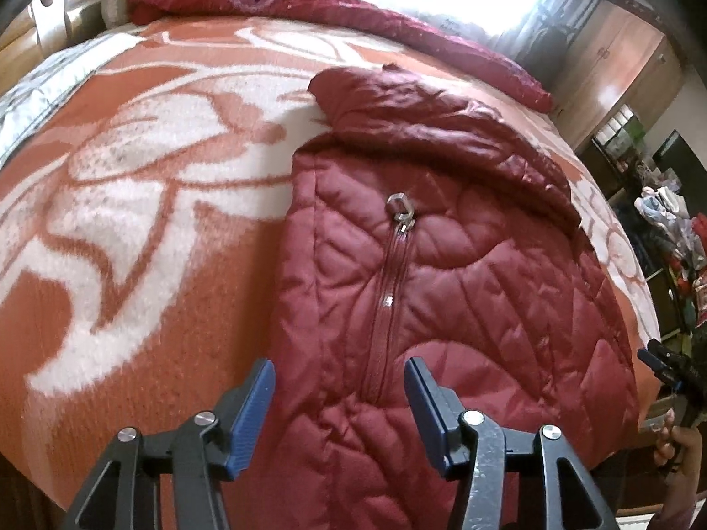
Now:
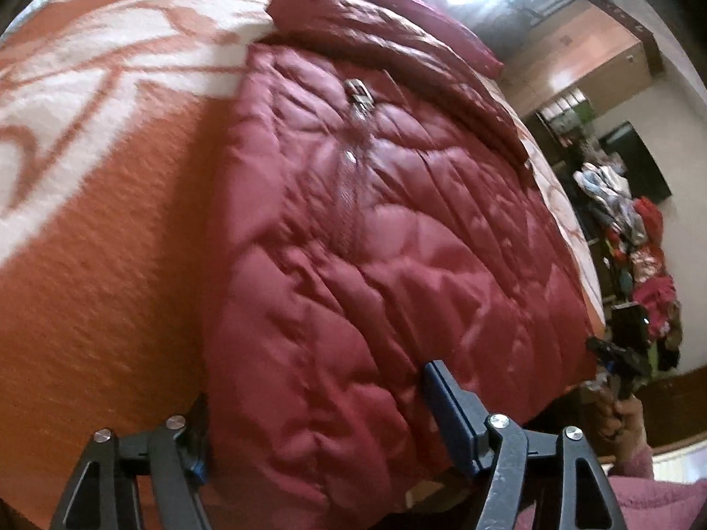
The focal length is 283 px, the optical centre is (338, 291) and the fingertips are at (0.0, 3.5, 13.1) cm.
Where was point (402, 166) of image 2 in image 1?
[436, 296]
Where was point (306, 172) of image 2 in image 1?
[342, 335]
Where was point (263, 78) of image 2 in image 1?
[305, 219]
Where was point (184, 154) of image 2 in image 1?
[244, 293]
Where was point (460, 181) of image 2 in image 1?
[498, 289]
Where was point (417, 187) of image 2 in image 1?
[449, 316]
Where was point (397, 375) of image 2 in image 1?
[406, 488]
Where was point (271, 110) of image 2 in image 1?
[313, 265]
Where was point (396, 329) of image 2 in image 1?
[410, 453]
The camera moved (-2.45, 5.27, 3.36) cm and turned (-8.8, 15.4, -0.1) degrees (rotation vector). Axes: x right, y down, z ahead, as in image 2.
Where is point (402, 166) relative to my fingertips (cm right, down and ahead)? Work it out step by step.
Same point in image 1: (436, 296)
Lens distortion: too large to triangulate
Depth by eye ≈ 16.4 cm
Right of the camera ≈ 4.1 cm
Down from the camera ≈ -7.9 cm
From the fingertips = (right, down, depth) - fingertips = (4.1, -7.9, 16.4) - (0.0, 3.5, 13.1) = (4.1, -11.4, 3.3) cm
Between the fingers? no
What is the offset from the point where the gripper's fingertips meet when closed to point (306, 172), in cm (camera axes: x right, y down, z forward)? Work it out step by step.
Same point in image 1: (342, 335)
Lens distortion: small
With the camera's turn undone = (342, 335) rotated by (8.8, -15.4, 0.1) degrees = (265, 292)
Parallax in y = 292 - 172 = 120 px
Pixels from centre = 292 - 291 = 1 px
Depth = (focal length × move down - pixels from centre × move ahead) / parallax = (283 × 5.27 - 1 × 3.36) / 120 = (1491.41 - 3.36) / 120 = 1488.05 / 120 = 12.4 cm
Right of the camera ≈ -1.5 cm
Down from the camera ≈ -5.6 cm
From the fingertips = (right, down, depth) - fingertips = (-1.5, -5.6, 12.4) - (0.0, 3.5, 13.1) = (-1.5, -9.1, -0.7) cm
Between the fingers? no
